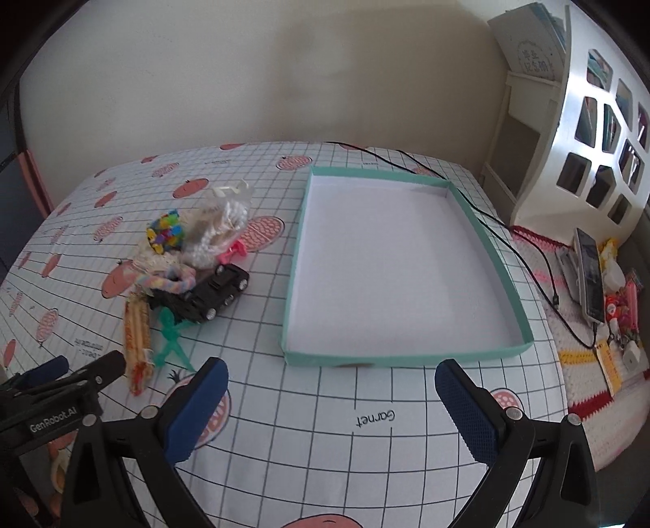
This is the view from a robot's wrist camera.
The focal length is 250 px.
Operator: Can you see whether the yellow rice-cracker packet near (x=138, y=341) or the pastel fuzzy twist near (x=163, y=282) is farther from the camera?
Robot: That would be the pastel fuzzy twist.
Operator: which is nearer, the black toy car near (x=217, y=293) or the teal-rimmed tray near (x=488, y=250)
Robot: Closer: the black toy car
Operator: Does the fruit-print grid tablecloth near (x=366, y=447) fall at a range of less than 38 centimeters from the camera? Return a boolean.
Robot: true
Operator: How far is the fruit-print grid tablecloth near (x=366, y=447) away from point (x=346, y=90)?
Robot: About 65.3 centimeters, straight-line.
